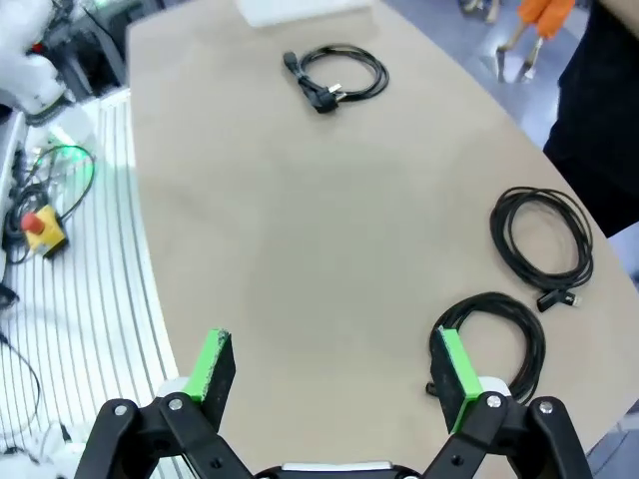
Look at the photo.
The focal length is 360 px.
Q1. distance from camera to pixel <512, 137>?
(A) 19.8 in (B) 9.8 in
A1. A

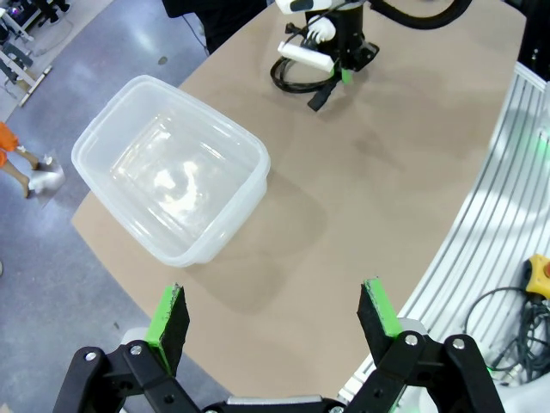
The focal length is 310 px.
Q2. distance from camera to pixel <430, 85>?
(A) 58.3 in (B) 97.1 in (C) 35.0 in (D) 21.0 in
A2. D

